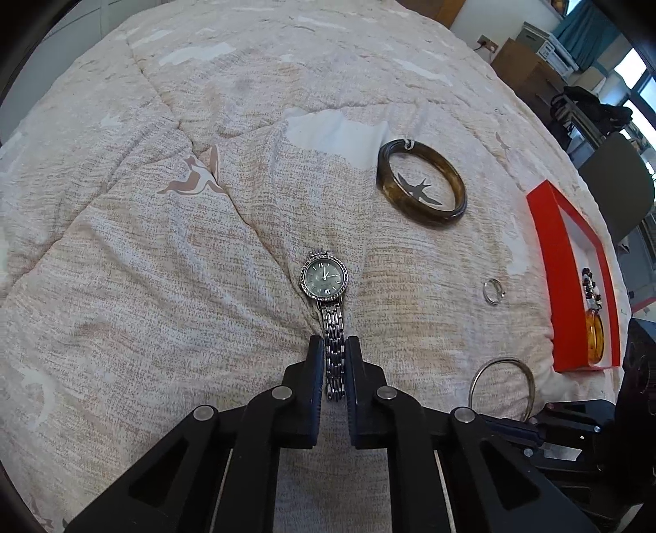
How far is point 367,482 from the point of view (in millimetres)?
96

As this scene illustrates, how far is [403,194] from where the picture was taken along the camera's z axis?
0.148m

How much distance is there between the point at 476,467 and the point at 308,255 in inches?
4.36

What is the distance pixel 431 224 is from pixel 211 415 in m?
0.157

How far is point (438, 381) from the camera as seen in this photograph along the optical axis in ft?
0.397

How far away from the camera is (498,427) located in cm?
11.1

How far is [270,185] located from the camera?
13.1cm

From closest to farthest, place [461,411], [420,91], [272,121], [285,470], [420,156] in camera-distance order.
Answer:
1. [461,411]
2. [285,470]
3. [272,121]
4. [420,156]
5. [420,91]

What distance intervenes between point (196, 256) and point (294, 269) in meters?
0.049

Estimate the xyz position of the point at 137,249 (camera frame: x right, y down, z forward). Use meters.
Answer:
(-0.098, -0.015, 0.098)

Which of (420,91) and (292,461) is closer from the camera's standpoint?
(292,461)

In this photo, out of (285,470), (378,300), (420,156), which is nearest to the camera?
(285,470)

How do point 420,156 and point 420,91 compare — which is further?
point 420,91

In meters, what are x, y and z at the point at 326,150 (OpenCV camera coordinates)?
(-0.005, -0.085, 0.151)

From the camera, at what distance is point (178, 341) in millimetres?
95

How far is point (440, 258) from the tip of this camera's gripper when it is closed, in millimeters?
83

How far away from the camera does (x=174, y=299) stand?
0.100 meters

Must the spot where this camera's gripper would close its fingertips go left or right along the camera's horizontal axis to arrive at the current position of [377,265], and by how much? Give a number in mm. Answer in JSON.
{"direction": "right", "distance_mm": 24}

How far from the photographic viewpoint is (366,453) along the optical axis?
101 mm

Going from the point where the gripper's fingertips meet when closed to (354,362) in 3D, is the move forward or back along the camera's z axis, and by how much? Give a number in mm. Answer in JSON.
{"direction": "back", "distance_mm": 35}

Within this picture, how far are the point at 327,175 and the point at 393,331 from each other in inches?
3.82

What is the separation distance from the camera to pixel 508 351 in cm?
14.0

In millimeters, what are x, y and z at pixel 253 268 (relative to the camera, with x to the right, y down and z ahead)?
(-38, -5, 115)

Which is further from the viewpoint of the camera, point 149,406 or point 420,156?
point 420,156

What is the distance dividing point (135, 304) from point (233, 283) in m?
0.052

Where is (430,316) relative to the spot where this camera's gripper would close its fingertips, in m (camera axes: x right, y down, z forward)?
(0.054, -0.014, 0.001)

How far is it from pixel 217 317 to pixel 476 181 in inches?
8.84
